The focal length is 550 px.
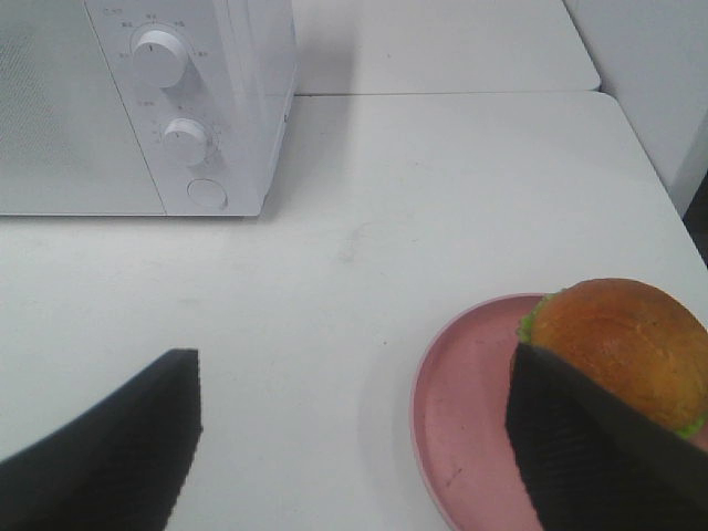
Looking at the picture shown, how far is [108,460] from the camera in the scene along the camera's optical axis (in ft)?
0.26

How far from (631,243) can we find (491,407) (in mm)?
228

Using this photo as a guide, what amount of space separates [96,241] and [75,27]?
0.698 feet

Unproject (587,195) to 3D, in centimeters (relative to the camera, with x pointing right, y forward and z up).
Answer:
(23.8, 56.6, 5.0)

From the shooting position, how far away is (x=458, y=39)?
0.80 metres

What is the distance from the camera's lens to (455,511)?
1.171 ft

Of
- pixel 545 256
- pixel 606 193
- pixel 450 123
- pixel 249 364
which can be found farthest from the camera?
pixel 450 123

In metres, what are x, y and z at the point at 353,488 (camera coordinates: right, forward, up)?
(-0.001, 0.375, -0.165)

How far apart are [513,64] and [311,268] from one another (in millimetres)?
434

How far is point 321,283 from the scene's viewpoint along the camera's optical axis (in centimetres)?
49.8

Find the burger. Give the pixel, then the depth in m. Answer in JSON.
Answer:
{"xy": [620, 332], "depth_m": 0.326}

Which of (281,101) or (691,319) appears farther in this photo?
(281,101)

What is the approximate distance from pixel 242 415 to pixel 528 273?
27.3 cm

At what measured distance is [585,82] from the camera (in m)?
0.71

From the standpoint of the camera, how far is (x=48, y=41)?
42.0 centimetres

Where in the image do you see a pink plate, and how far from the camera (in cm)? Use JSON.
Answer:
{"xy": [465, 420], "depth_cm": 39.9}

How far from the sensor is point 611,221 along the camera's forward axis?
53.9 centimetres

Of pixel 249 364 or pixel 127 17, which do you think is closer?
pixel 127 17

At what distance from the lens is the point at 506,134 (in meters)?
0.64
